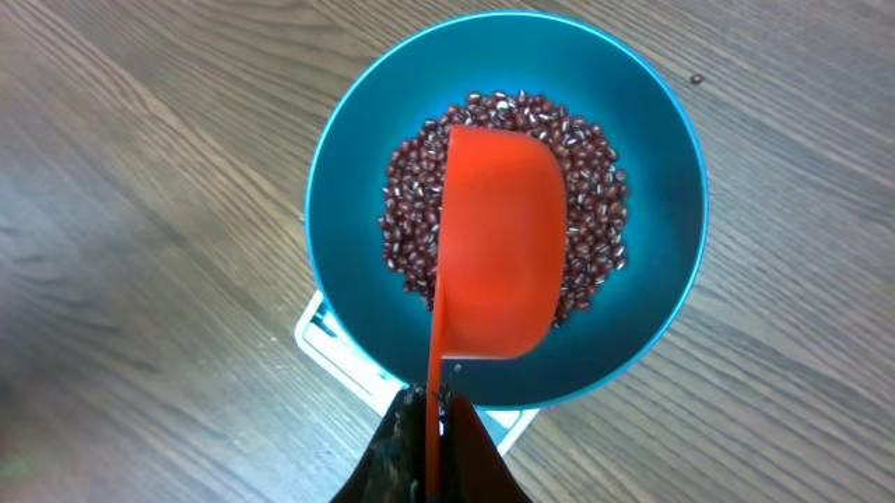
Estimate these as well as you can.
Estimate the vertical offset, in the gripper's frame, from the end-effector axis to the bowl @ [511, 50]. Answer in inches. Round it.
up: 3
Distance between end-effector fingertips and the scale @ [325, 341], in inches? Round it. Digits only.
8
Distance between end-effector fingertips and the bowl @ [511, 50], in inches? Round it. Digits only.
7
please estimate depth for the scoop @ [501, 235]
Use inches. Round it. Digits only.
4
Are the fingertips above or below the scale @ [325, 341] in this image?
below
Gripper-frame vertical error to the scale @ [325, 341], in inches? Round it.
down: 4
